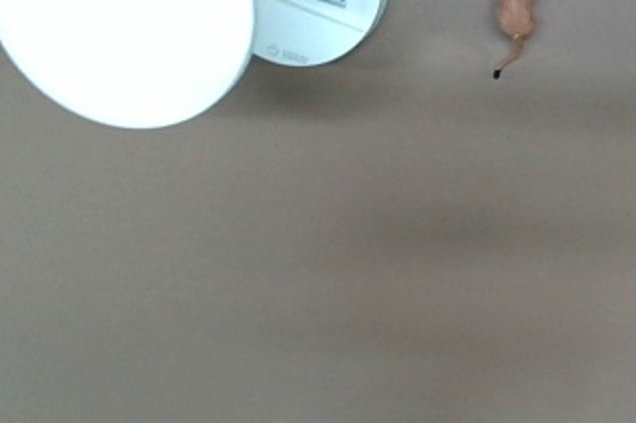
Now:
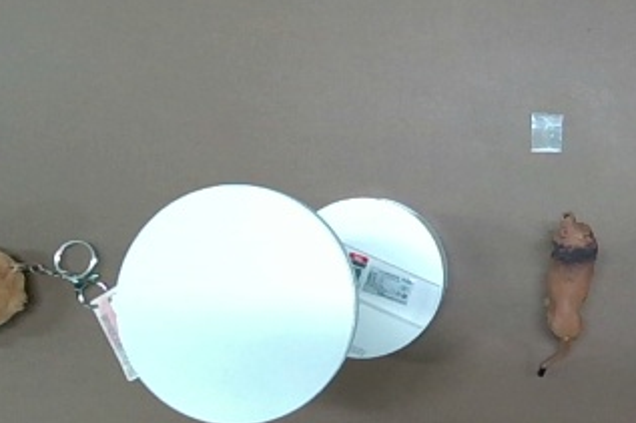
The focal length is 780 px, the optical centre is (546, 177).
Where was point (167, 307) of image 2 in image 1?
[45, 6]
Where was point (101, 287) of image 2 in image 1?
hidden
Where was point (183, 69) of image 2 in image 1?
out of view
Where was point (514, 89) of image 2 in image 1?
out of view
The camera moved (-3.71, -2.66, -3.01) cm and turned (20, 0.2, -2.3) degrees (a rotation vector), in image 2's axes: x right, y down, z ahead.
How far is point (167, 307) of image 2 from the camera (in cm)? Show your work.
Match in image 1: (45, 6)
Lens distortion: small
With the camera's turn undone = (45, 6) rotated by (-20, -0.2, 2.3) degrees = (52, 262)
Disparity in x = 52 − 167 = -115 px
Pixels from centre = 52 − 546 = -494 px
Depth = (focal length × move right − pixels from centre × move ahead) / disparity = (780 × (-3.71) − (-494) × (-3.01)) / (-115) = (-2893.8 − 1486.94) / (-115) = -4380.74 / (-115) = 38.1 cm
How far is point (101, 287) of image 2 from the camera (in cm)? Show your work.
Match in image 1: hidden, so can't triangulate
Depth ≈ 58.8 cm
